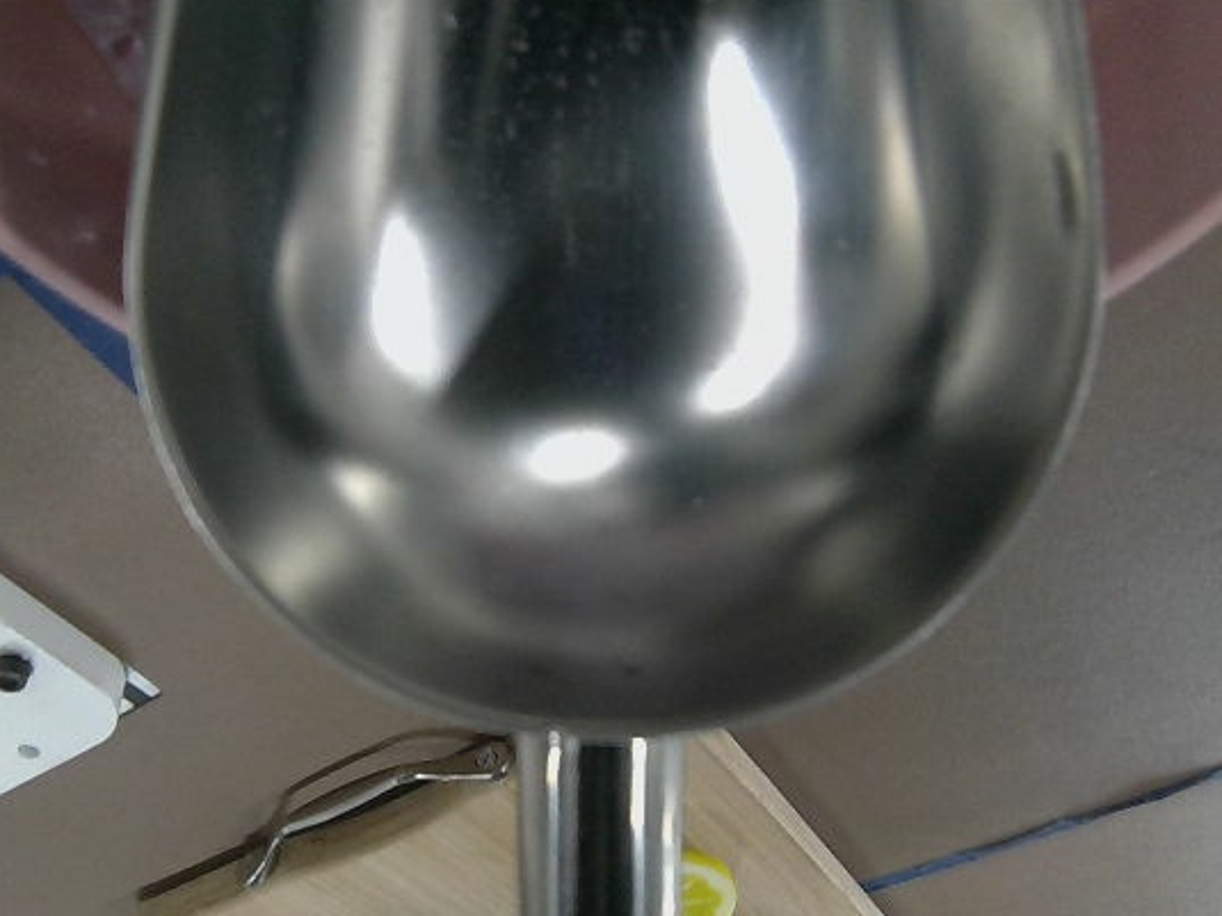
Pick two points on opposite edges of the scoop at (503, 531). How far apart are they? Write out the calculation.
True span ≈ 8.2 cm
Edges: (204, 531), (1003, 531)
Span in the image = 1003 - 204 = 799 px
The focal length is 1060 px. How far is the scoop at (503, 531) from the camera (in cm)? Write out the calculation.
Distance = focal length * true span / span in the image = 1060 * 8.2 / 799 = 10.9 cm
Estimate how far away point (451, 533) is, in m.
0.109
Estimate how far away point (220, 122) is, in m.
0.106
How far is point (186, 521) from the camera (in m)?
0.287
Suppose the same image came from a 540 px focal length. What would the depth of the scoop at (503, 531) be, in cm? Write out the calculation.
Distance = focal length * true span / span in the image = 540 * 8.2 / 799 = 5.5 cm
